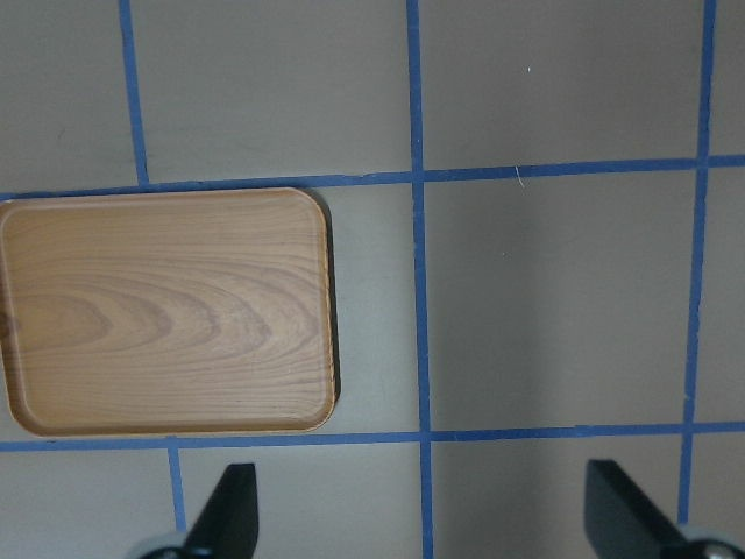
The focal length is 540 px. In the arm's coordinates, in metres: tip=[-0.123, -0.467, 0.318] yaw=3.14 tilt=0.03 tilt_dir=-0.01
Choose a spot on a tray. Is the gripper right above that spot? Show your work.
Tray: pixel (163, 309)
Going straight down, the gripper lands at: (403, 303)
Gap right in the image: about -0.221 m
Gap up in the image: about -0.001 m
Image right, in the arm's axes = (cos(yaw), sin(yaw)) = (cos(3.14), sin(3.14)) = (-1.000, 0.002)
Image up, in the arm's axes = (-sin(yaw), cos(yaw)) = (-0.002, -1.000)
Move = gap right * image right + gap up * image up = -0.221 * (-1.000, 0.002) + (-0.001) * (-0.002, -1.000) = (0.221, 0.001) m
New position = tip + move = (-0.123, -0.467) + (0.221, 0.001) = (0.098, -0.466) m
Distance to move = sqrt(0.221^2 + 0.001^2) = 0.221 m
Lined up (within 0.02 m)? 0.221 >= 0.02, so no
